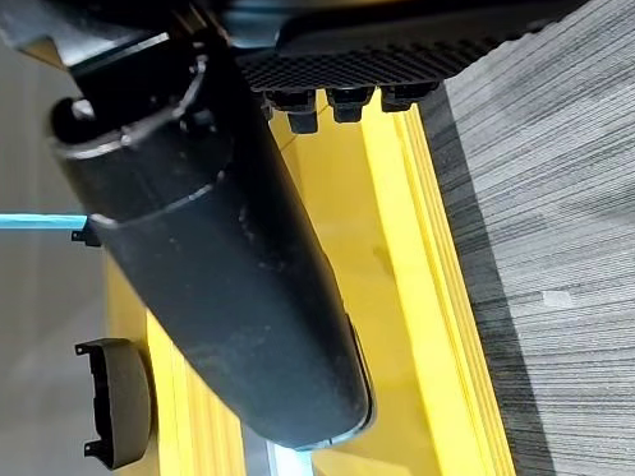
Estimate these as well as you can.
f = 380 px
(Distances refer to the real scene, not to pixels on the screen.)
A straight line from point (477, 137) to point (271, 74) would be 0.858 m long.
Seen from the camera, point (611, 197) lies at a depth of 0.639 m.
Depth comparison of point (215, 290) and point (477, 137): the farther is point (477, 137).
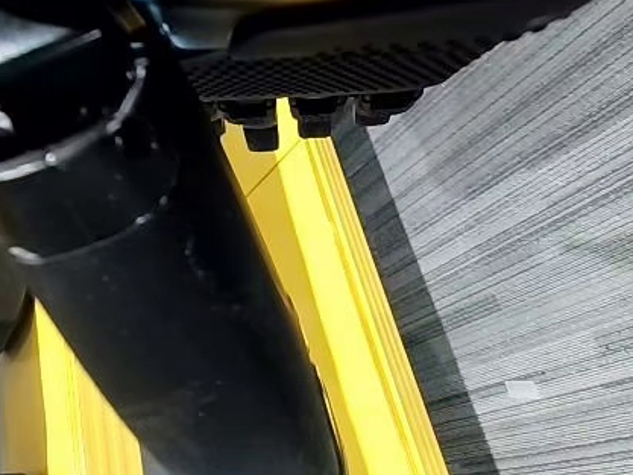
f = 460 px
A straight line from point (530, 167) to point (389, 141) would be 0.295 m long.
Seen from the camera, point (418, 279) lies at a depth of 0.909 m.
Depth comparison of point (530, 167) and point (409, 331): the farther is point (409, 331).
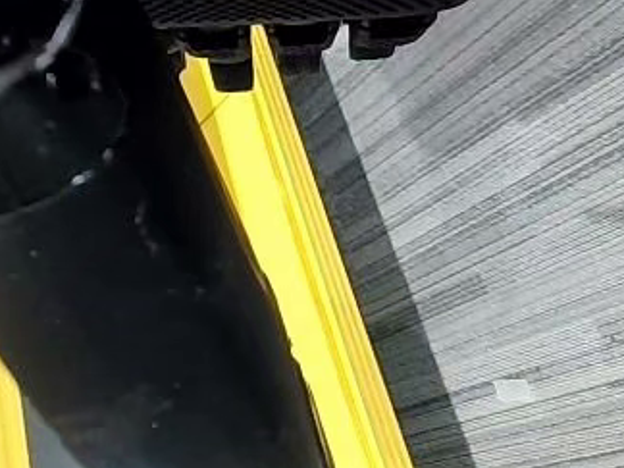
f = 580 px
A straight line from point (478, 390) to point (434, 110) would be 0.401 m long.
Seen from the camera, point (235, 361) lies at a depth of 0.071 m.
Depth comparison of point (384, 104) and point (538, 461): the farther is point (384, 104).
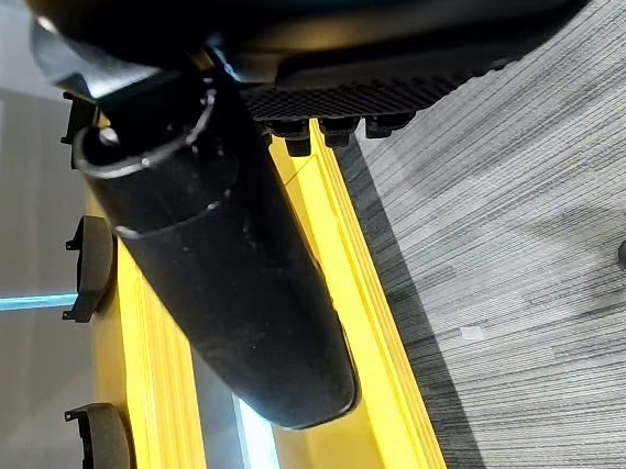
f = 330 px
A straight line from point (517, 211) to point (232, 348) would be 0.760 m long.
Seen from the camera, point (517, 211) lies at a depth of 0.692 m.
Depth comparison of point (232, 348) and point (498, 296): the farther is point (498, 296).
